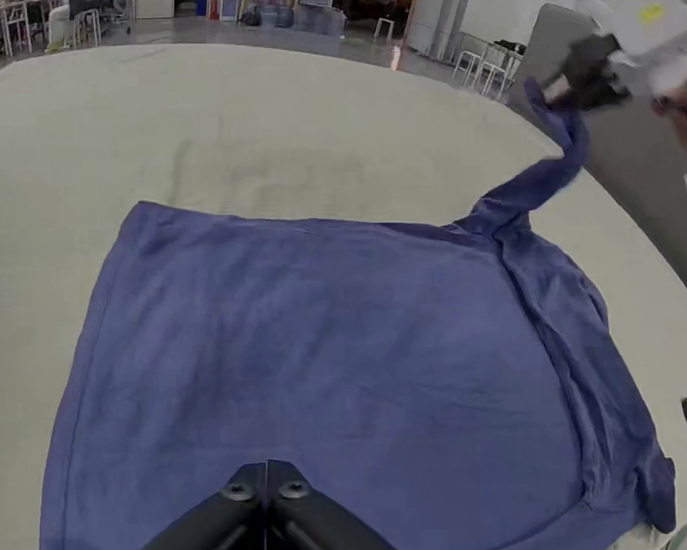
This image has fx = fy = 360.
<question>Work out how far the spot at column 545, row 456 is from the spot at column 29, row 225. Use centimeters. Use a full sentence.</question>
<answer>As the crow flies, the spot at column 545, row 456 to the spot at column 29, row 225 is 54.2 centimetres.</answer>
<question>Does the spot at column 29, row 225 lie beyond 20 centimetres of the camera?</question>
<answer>Yes.</answer>
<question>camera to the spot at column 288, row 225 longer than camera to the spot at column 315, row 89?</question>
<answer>No.</answer>
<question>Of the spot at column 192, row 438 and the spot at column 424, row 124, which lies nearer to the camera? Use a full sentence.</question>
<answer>Between the spot at column 192, row 438 and the spot at column 424, row 124, the one that comes first in depth is the spot at column 192, row 438.</answer>
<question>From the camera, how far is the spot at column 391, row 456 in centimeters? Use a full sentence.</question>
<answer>The spot at column 391, row 456 appears at a camera distance of 22.4 centimetres.</answer>
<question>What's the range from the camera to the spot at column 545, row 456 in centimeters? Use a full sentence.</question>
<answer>The camera is separated from the spot at column 545, row 456 by 25.5 centimetres.</answer>
